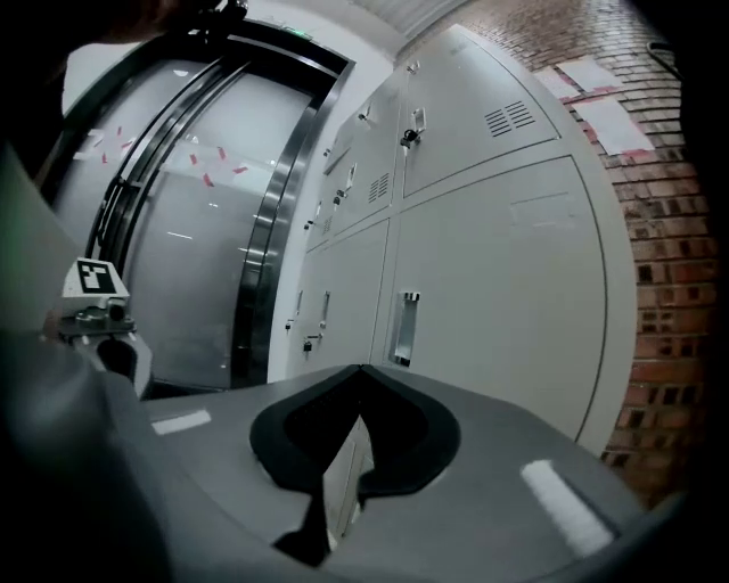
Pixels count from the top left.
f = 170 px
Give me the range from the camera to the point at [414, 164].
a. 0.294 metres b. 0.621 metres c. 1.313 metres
a
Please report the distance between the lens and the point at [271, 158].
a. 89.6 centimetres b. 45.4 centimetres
a
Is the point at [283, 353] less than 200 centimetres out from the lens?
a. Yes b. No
a
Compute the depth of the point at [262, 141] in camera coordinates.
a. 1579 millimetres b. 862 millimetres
b
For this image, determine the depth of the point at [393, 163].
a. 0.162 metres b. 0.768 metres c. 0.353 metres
c
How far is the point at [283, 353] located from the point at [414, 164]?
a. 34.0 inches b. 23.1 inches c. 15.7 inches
a
